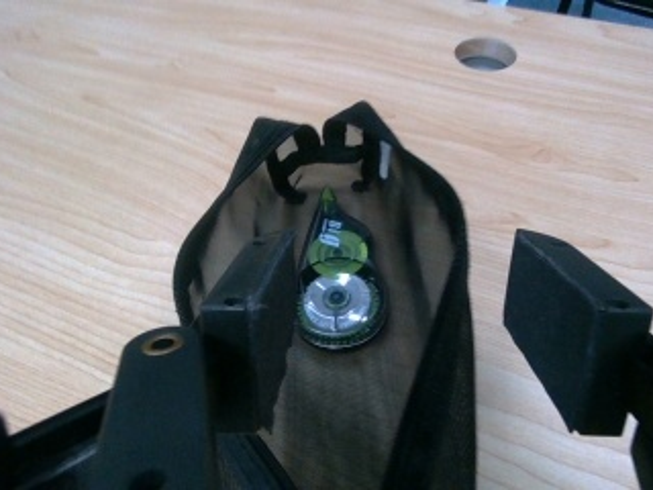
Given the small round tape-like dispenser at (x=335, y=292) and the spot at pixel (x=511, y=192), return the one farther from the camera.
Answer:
the spot at pixel (x=511, y=192)
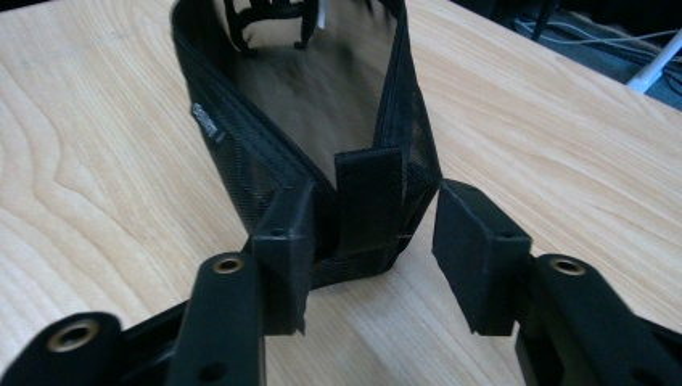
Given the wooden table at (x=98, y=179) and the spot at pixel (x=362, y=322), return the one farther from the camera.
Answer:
the wooden table at (x=98, y=179)
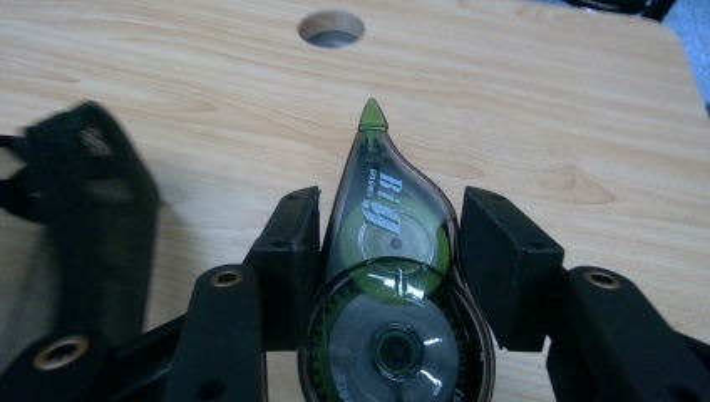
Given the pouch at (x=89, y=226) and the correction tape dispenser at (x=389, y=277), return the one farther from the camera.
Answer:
the pouch
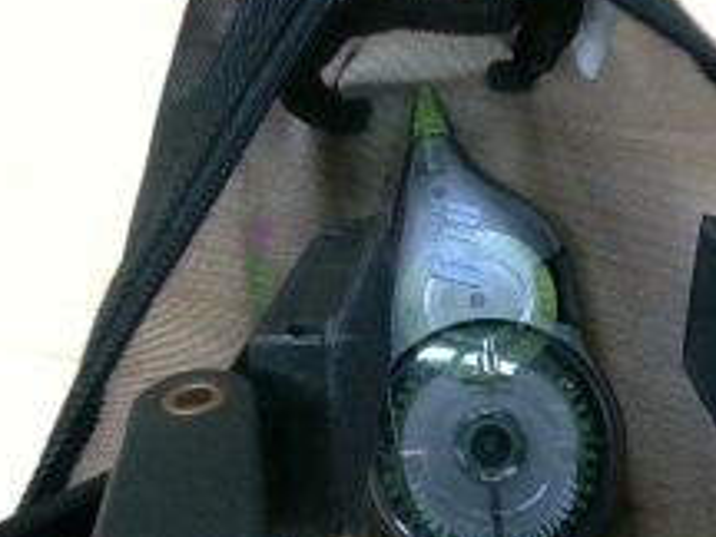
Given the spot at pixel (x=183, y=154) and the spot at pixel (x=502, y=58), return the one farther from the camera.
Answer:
the spot at pixel (x=502, y=58)
